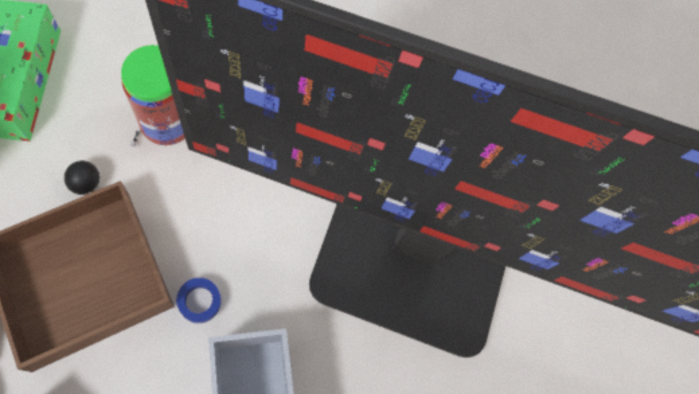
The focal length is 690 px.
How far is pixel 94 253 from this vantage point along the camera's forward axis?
0.822m

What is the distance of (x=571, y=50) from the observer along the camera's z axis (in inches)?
38.78

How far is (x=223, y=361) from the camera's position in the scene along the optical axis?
804 mm

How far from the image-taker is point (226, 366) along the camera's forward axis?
803mm

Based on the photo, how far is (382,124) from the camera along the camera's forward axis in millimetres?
519

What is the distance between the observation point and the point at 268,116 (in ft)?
1.889

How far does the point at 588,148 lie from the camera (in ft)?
1.492

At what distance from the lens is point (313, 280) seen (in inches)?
32.95

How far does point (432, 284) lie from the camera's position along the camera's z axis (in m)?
0.853
